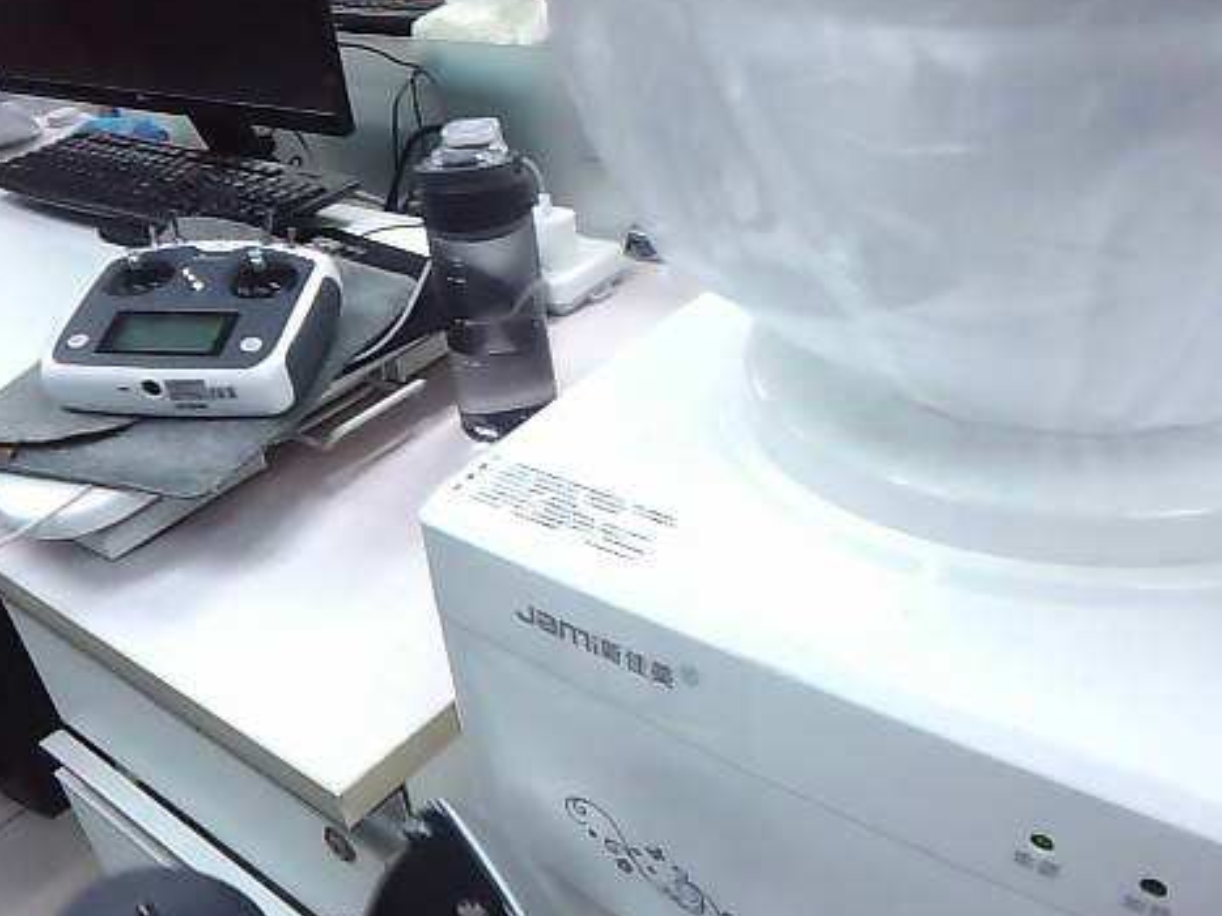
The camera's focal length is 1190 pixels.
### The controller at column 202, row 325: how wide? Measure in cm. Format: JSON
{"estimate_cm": 17.3}

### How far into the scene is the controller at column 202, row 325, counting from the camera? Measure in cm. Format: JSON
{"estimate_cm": 76.0}

